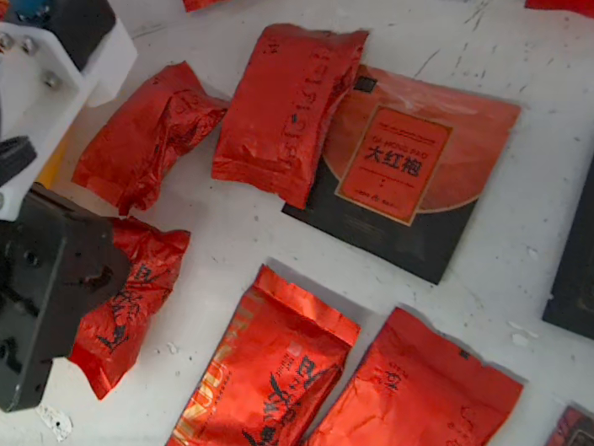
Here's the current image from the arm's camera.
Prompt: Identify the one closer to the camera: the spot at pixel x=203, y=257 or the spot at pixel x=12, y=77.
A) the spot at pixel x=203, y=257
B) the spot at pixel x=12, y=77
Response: B

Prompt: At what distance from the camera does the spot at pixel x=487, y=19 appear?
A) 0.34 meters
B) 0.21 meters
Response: A

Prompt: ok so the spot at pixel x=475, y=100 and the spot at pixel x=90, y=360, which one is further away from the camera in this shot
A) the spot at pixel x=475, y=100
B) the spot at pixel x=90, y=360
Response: A

